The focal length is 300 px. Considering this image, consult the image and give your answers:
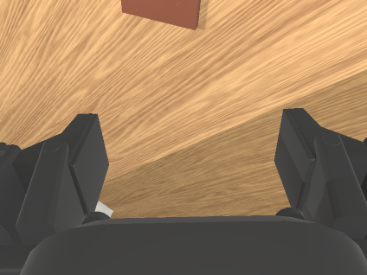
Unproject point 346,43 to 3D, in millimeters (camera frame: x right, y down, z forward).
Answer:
(126, -73, 227)

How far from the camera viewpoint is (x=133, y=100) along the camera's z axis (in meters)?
0.359

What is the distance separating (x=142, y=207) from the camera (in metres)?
2.302

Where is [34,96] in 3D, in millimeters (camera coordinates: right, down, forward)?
(-212, -59, 423)

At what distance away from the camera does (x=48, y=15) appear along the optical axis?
0.305 m

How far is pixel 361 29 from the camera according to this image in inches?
8.50

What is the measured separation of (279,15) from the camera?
0.748 ft

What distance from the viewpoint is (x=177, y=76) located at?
12.12 inches

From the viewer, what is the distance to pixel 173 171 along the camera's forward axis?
177.8 cm

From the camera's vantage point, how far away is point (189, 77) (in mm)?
304

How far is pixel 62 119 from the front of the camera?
1.454 feet

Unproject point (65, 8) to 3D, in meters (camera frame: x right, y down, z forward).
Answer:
(-0.117, -0.128, 0.291)
